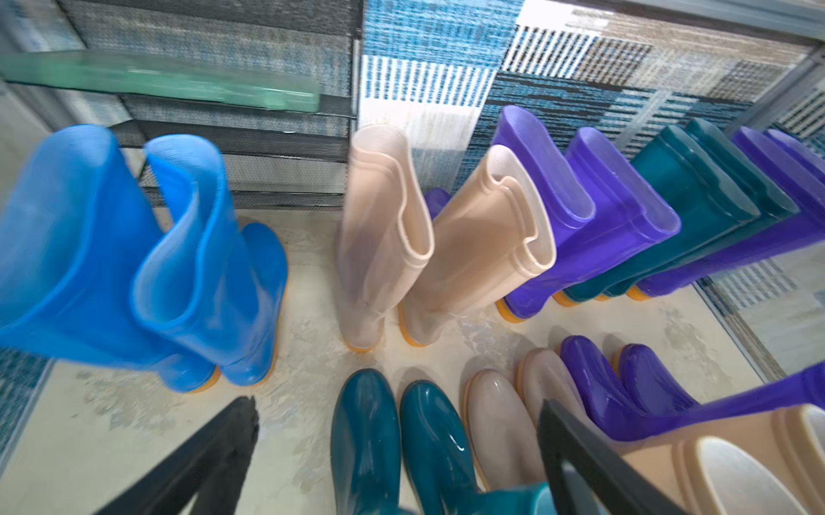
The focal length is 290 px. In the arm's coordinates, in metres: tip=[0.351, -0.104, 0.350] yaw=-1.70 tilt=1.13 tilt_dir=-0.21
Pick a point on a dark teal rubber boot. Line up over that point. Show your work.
Dark teal rubber boot: pixel (365, 444)
Going straight down, the gripper lands at: (356, 463)
Gap right in the picture: about 0.008 m
Gap up in the picture: about 0.017 m
Picture right, in the arm's axes = (cos(yaw), sin(yaw)) = (cos(-1.70), sin(-1.70)) = (-0.129, -0.992)
Picture up, in the arm's axes = (-sin(yaw), cos(yaw)) = (0.992, -0.129)
Move = gap right * picture right + gap up * picture up = 0.008 * (-0.129, -0.992) + 0.017 * (0.992, -0.129) = (0.016, -0.010) m
Goal = tip + move = (0.351, -0.104) + (0.016, -0.010) = (0.367, -0.114) m
Distance to move = sqrt(0.016^2 + (-0.010)^2) = 0.019 m
Already lined up (within 0.02 m)? 0.019 < 0.02, so yes
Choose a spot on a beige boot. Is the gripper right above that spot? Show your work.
Beige boot: pixel (376, 211)
Going straight down, the gripper lands at: (356, 463)
Gap right in the picture: about -0.005 m (measured parallel to the ground, though from here the point appears right of the landing spot)
Gap up in the picture: about 0.192 m
Picture right, in the arm's axes = (cos(yaw), sin(yaw)) = (cos(-1.70), sin(-1.70)) = (-0.129, -0.992)
Picture up, in the arm's axes = (-sin(yaw), cos(yaw)) = (0.992, -0.129)
Move = gap right * picture right + gap up * picture up = -0.005 * (-0.129, -0.992) + 0.192 * (0.992, -0.129) = (0.191, -0.020) m
Goal = tip + move = (0.351, -0.104) + (0.191, -0.020) = (0.542, -0.124) m
Distance to move = sqrt(0.191^2 + (-0.020)^2) = 0.192 m
Lined up (within 0.02 m)? 0.192 >= 0.02, so no
